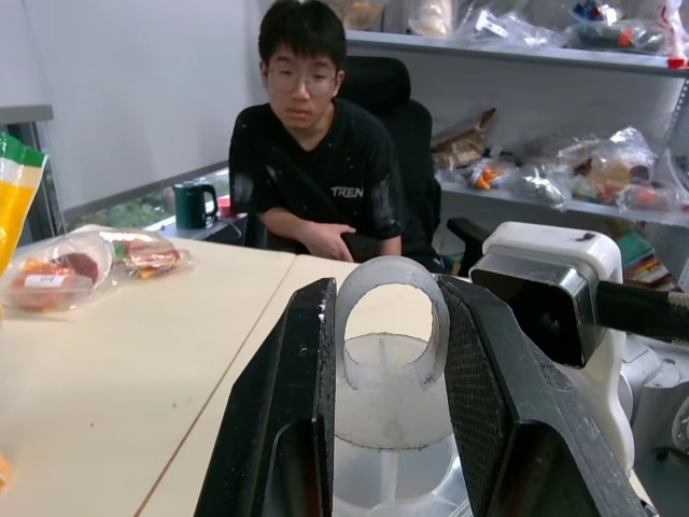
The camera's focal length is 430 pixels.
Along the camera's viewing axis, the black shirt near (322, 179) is 1029 millimeters out.
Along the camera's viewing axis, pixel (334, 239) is 1001 millimeters out.
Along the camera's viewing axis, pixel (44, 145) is 850 millimeters out.
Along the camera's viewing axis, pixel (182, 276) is 595 millimeters out.
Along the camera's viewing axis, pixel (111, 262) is 552 millimeters out.
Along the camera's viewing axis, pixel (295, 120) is 933 millimeters out.
